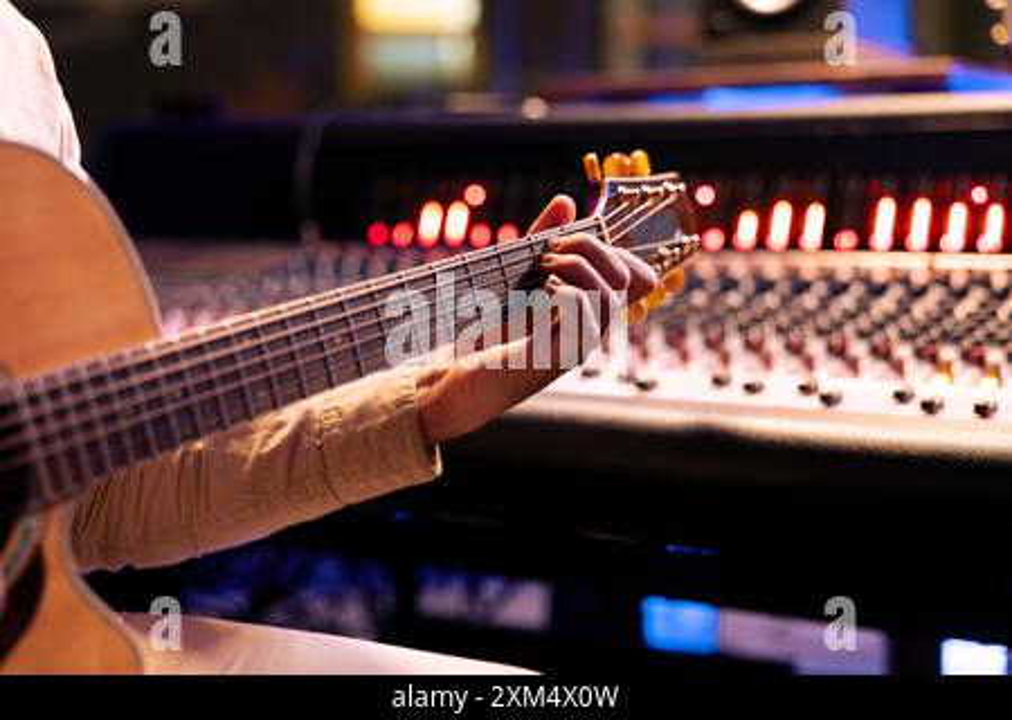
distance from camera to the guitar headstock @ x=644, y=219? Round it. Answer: Looks like 59 inches.
